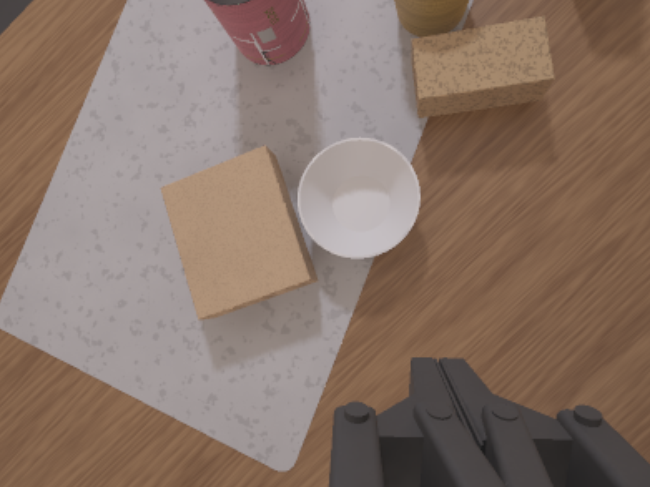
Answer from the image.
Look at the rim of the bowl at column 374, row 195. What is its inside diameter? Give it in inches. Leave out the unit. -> 3.7
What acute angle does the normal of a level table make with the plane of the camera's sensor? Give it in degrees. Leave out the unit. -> 79
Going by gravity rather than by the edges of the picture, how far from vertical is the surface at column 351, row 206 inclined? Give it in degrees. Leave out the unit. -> 90
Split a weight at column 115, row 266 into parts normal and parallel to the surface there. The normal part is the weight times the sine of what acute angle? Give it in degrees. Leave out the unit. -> 90
